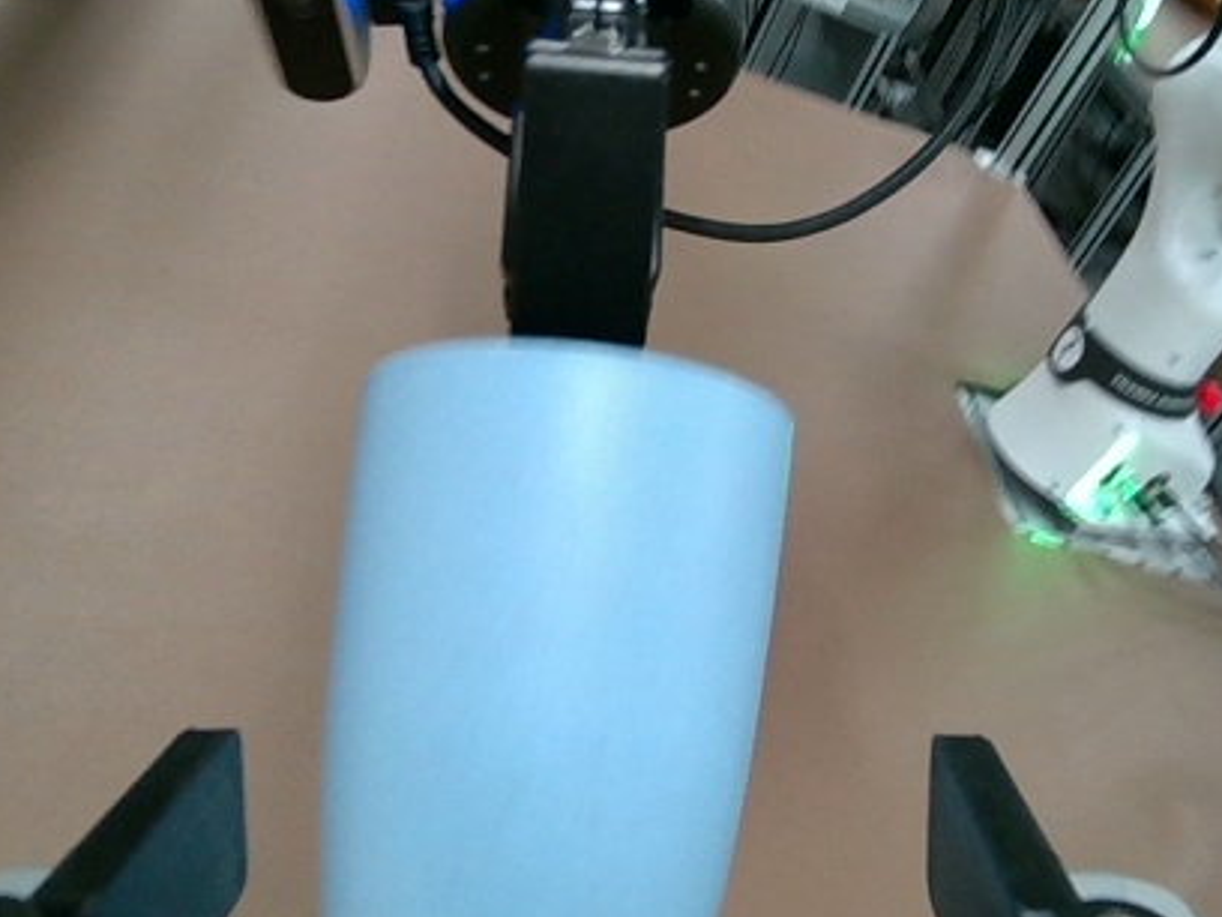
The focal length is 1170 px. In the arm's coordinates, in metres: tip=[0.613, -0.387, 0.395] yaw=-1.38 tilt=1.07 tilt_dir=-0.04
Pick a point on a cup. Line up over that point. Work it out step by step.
Cup: at (552, 696)
Where the gripper would land: (524, 866)
Offset right in the image ≈ -0.002 m
Offset up in the image ≈ 0.020 m
Image right, in the arm's axes = (cos(yaw), sin(yaw)) = (cos(-1.38), sin(-1.38)) = (0.190, -0.982)
Image up, in the arm's axes = (-sin(yaw), cos(yaw)) = (0.982, 0.190)
Move = offset right × image right + offset up × image up = -0.002 × (0.190, -0.982) + 0.020 × (0.982, 0.190) = (0.019, 0.006) m
Target = tip + move = (0.613, -0.387) + (0.019, 0.006) = (0.632, -0.381) m
Length of the move = √(0.019² + 0.006²) = 0.01992 m
Lined up to begin with (within 0.02 m)? 0.01992 < 0.02, so yes
